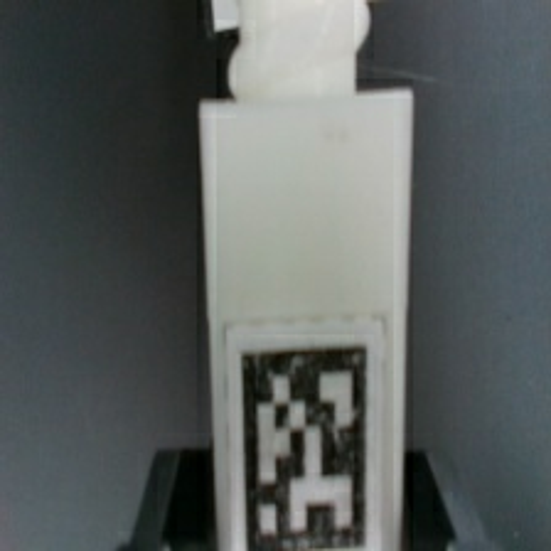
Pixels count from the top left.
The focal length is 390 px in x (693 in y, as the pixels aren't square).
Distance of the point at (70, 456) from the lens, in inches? 4.1 inches
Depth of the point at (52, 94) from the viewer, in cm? 9.1 centimetres
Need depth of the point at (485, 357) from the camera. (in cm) 10.5 centimetres
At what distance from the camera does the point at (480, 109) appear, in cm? 9.6 centimetres
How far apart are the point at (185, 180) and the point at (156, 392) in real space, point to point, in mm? 33 millimetres
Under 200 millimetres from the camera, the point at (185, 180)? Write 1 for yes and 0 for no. 1
